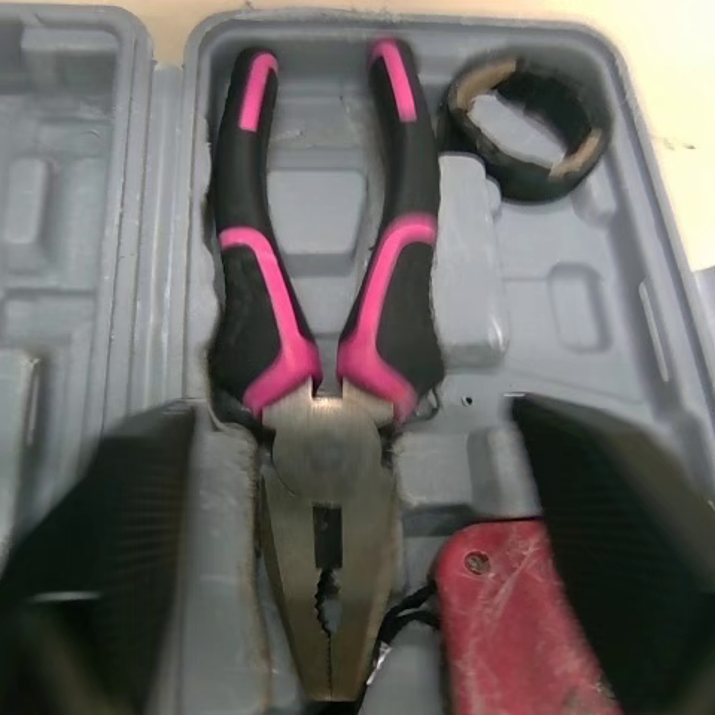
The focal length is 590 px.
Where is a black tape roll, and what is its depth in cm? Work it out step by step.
Position in the image: (519, 127)
Edges: (453, 81), (588, 171)
Apparent size = √((588 − 453)² + (171 − 81)²) = 162 px
Real size ≈ 4.3 cm
Distance = focal length × real size / apparent size = 590 × 4.3 / 162 = 15.7 cm
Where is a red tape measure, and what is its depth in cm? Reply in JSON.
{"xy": [519, 626], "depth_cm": 10.5}
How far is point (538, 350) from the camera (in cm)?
14.1
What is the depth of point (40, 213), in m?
0.141
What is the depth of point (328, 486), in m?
0.113
